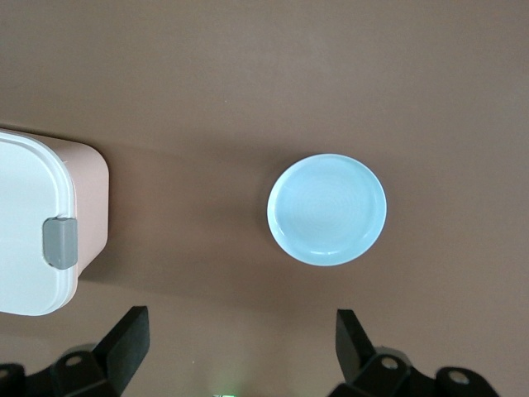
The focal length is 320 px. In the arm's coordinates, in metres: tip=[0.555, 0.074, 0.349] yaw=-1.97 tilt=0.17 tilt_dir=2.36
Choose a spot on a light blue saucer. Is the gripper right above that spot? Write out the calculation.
Light blue saucer: at (327, 200)
Going straight down, the gripper lands at: (271, 177)
Offset right in the image ≈ 0.089 m
Offset up in the image ≈ -0.038 m
Image right, in the arm's axes = (cos(yaw), sin(yaw)) = (cos(-1.97), sin(-1.97)) = (-0.389, -0.921)
Image up, in the arm's axes = (-sin(yaw), cos(yaw)) = (0.921, -0.389)
Move = offset right * image right + offset up * image up = 0.089 * (-0.389, -0.921) + (-0.038) * (0.921, -0.389) = (-0.070, -0.067) m
Target = tip + move = (0.555, 0.074) + (-0.070, -0.067) = (0.485, 0.007) m
Distance to move = sqrt((-0.070)^2 + (-0.067)^2) = 0.097 m
Lined up (within 0.02 m)? 0.097 >= 0.02, so no
